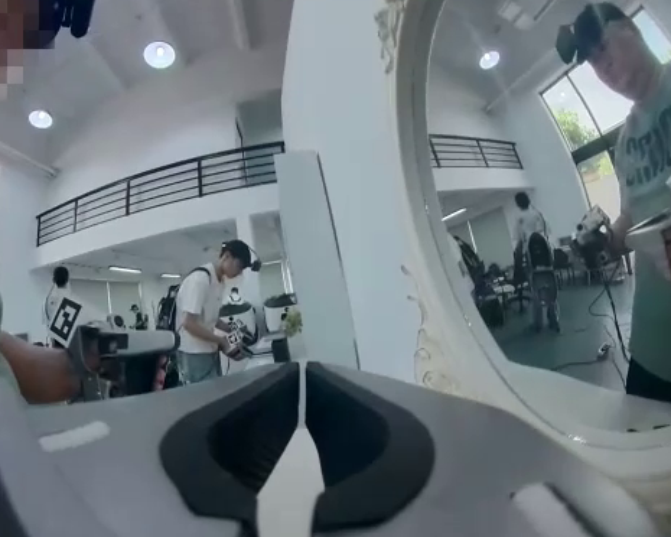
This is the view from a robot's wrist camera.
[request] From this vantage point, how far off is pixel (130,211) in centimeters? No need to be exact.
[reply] 266 centimetres from the camera.
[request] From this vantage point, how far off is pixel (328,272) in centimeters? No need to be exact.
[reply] 110 centimetres from the camera.
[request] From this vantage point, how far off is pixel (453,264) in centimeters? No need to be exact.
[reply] 35 centimetres from the camera.
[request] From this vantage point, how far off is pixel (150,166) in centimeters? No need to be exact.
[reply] 275 centimetres from the camera.
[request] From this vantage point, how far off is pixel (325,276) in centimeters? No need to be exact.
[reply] 109 centimetres from the camera.
